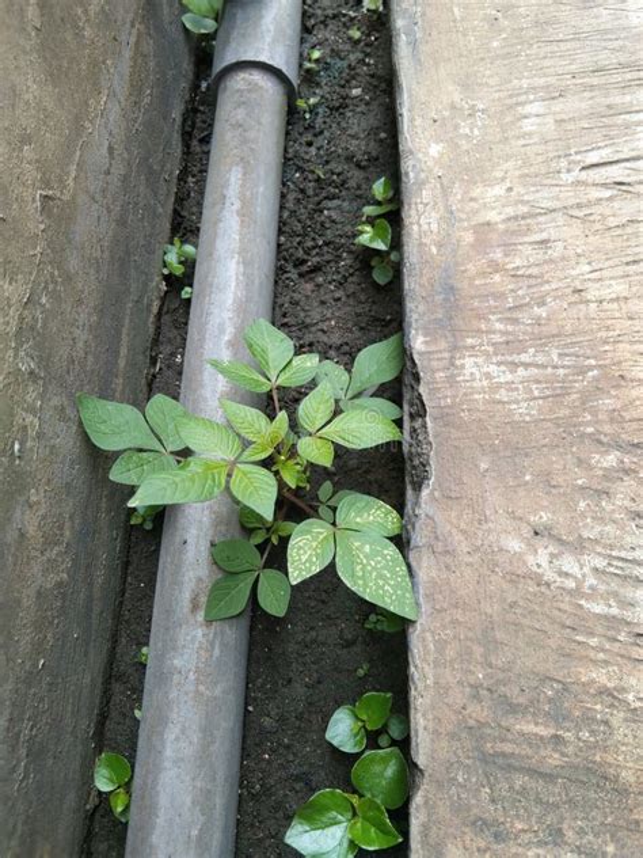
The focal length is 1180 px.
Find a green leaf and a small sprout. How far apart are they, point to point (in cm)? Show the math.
Green leaf: at (183, 483), depth: about 59.5 cm
Small sprout: at (114, 782), depth: about 66.4 cm
Difference across the image: about 17.8 cm
Depth difference = 66.4 - 59.5 = 6.9 cm
Distance = sqrt(difference across the image^2 + depth difference^2) = sqrt(17.8^2 + 6.9^2) = 19.1 cm
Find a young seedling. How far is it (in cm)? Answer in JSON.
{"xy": [273, 471], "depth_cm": 68.7}
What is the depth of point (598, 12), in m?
0.71
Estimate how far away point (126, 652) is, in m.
0.71
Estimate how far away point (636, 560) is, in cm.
59.2
